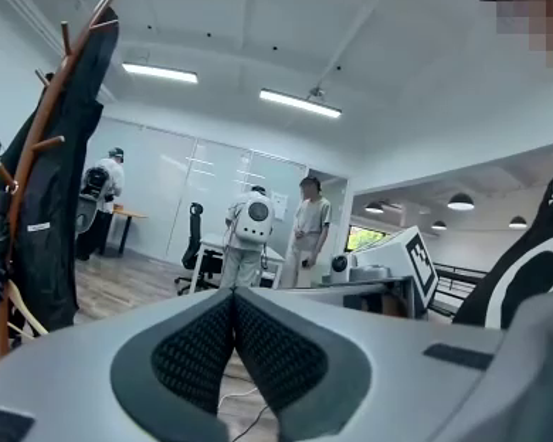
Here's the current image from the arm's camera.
Give me the range from the camera to point (75, 23). I'd estimate 1.35 metres.
Give me the range from the camera to point (380, 173). I'd estimate 3.81 metres.
Give me the range from the camera to point (131, 291). I'd estimate 2.02 metres.
Give me the range from the camera to point (91, 46). I'd estimate 0.34 metres.
Give me the range from the camera to point (233, 177). I'd estimate 3.82 metres.
Give me the range from the camera to point (228, 34). I'd estimate 2.44 metres.
